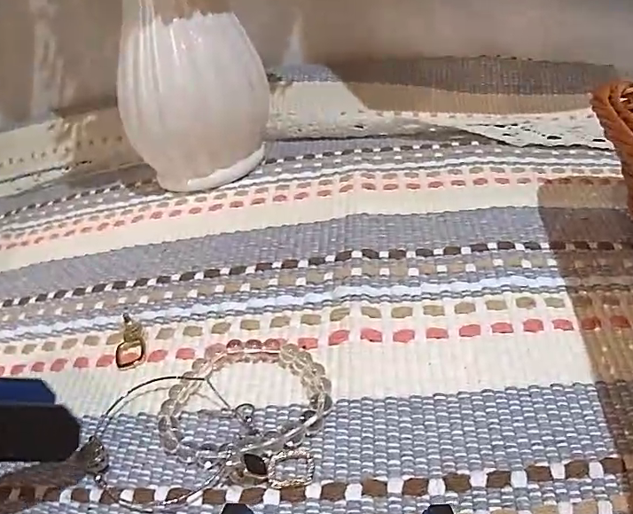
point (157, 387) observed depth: 20 cm
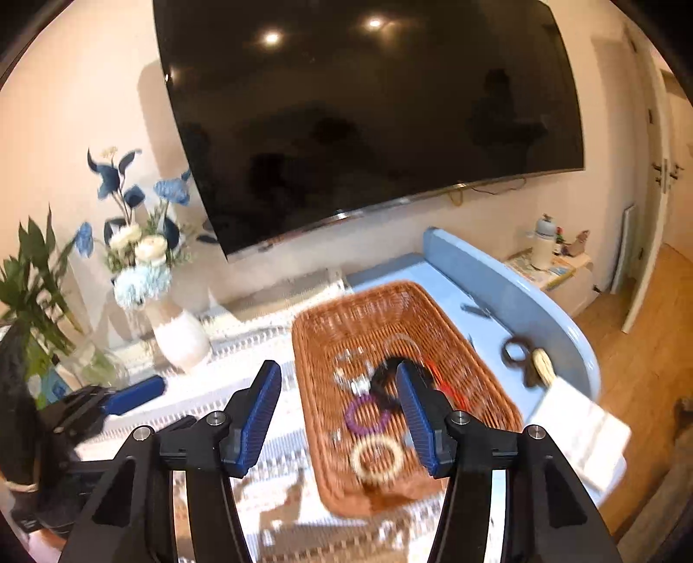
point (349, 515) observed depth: 16 cm
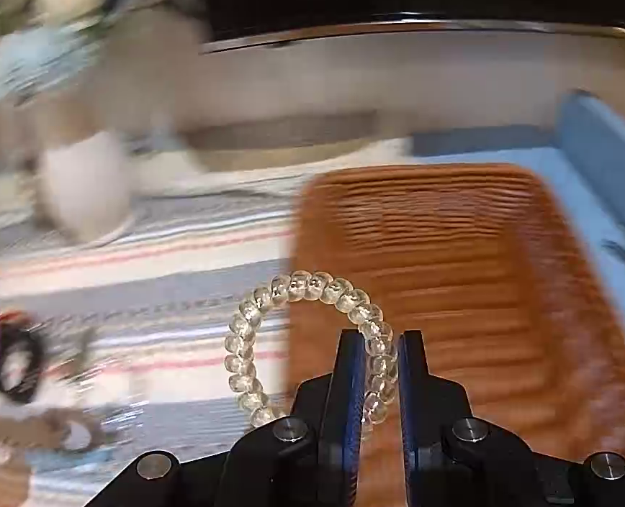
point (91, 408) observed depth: 29 cm
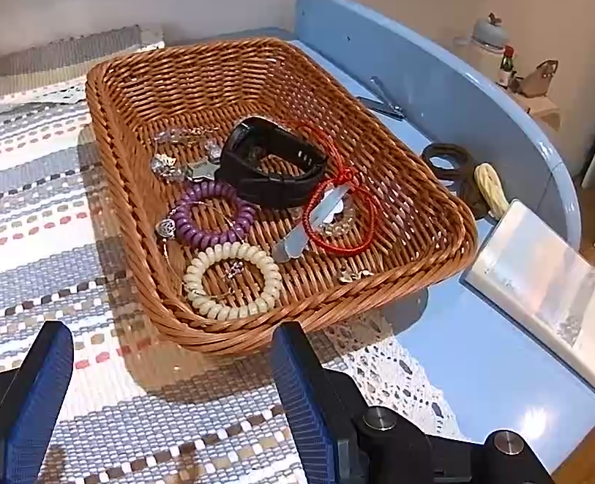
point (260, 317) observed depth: 19 cm
